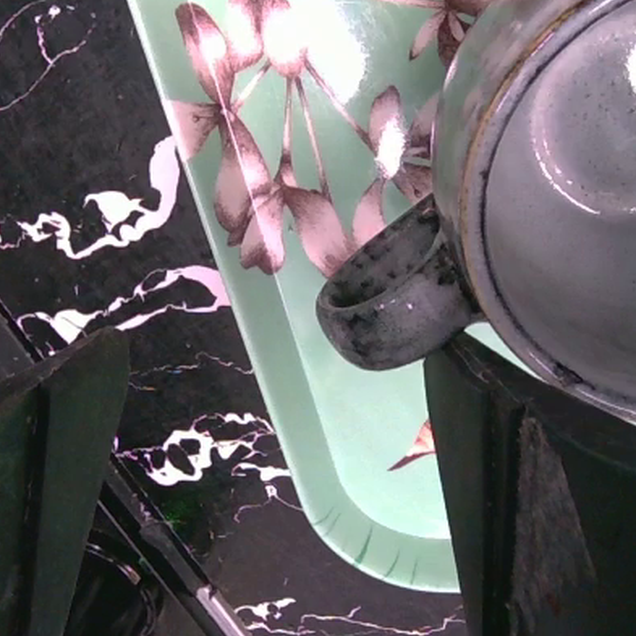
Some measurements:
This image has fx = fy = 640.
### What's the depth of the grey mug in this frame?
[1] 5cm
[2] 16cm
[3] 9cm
2

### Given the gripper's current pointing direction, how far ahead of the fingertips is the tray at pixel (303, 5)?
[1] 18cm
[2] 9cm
2

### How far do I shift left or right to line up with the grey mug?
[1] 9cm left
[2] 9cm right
2

